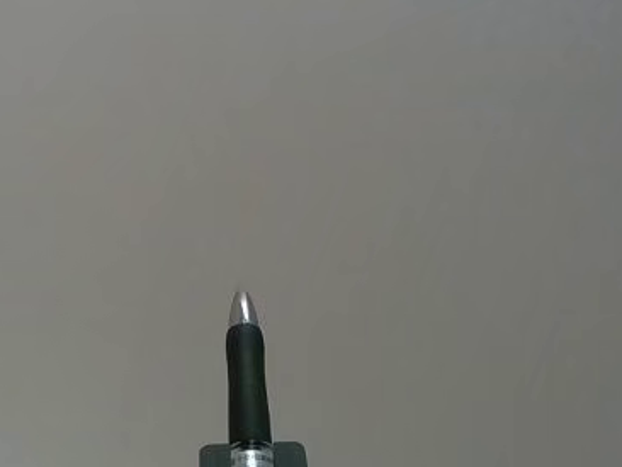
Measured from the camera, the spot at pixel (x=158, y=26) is thirty-three centimetres away.
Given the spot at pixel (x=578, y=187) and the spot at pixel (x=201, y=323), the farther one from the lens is the spot at pixel (x=201, y=323).
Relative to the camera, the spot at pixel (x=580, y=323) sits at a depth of twenty-six centimetres.
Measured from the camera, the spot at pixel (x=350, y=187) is thirty centimetres away.
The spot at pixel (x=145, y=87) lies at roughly thirty-three centimetres from the camera.
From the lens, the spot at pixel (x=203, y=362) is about thirty-two centimetres away.
